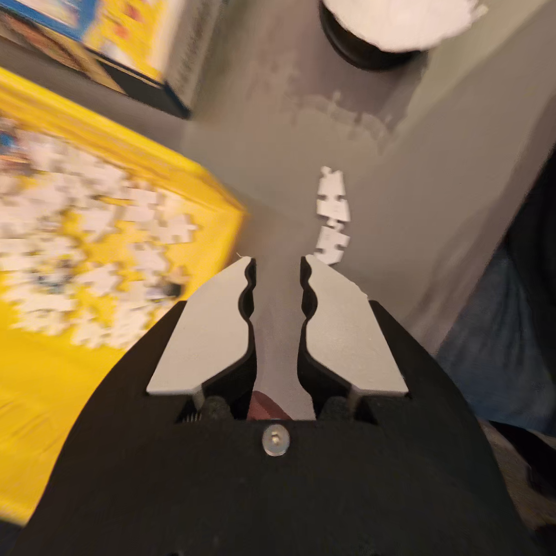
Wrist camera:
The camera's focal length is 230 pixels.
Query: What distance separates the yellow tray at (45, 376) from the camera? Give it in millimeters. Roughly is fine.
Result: 198 millimetres
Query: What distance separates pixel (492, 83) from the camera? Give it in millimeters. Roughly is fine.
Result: 182 millimetres
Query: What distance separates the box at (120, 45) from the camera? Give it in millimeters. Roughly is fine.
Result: 137 millimetres
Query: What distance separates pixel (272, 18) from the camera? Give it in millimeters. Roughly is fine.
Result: 176 millimetres
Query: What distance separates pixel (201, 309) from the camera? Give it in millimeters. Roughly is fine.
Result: 89 millimetres
